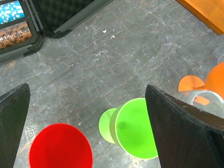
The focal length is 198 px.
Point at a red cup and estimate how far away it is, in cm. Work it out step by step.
Pixel: (60, 149)
Opposite edges: (29, 148), (91, 148)
Size in the image = 91 - 29 = 62 px
Actual size ≈ 8.0 cm
Depth = focal length * actual size / size in the image = 198 * 8.0 / 62 = 25.5 cm
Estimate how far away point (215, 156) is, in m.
0.068
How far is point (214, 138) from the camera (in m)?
0.069
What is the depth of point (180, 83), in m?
0.479
